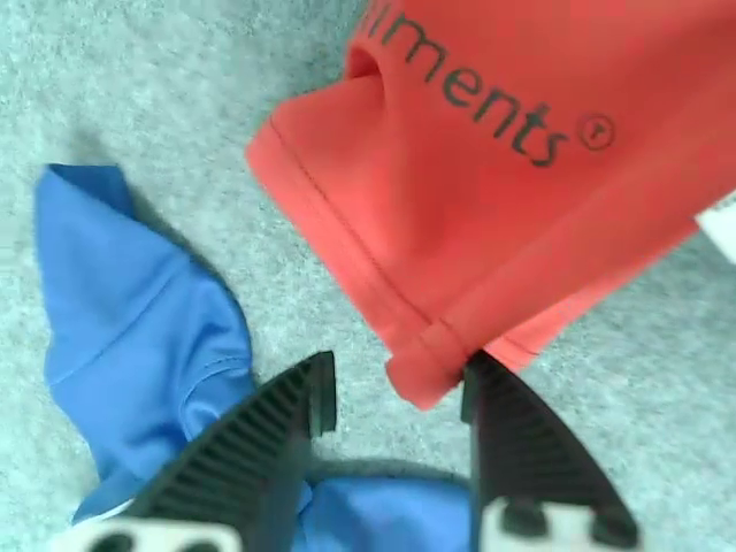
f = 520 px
> I'm trying to figure out if the point at (283, 412) or the blue shirt at (139, 312) is closer to the camera. Which?
[1] the blue shirt at (139, 312)
[2] the point at (283, 412)
[2]
> Measure the straight-line distance from the point at (704, 320) to the blue shirt at (139, 312).
[1] 21.4 cm
[2] 41.1 cm
[1]
> depth from camera for the point at (342, 332)
[1] 22.0 cm
[2] 11.0 cm
[1]
> Tell me: the point at (160, 308) or the point at (704, 320), which is nearer the camera?
[1] the point at (704, 320)
[2] the point at (160, 308)
[1]
> what depth is the point at (298, 258) at
[1] 21.5 cm
[2] 40.3 cm
[1]
> depth of the point at (327, 399)
[1] 1.6 cm
[2] 6.3 cm
[3] 3.2 cm
[4] 12.5 cm
[4]
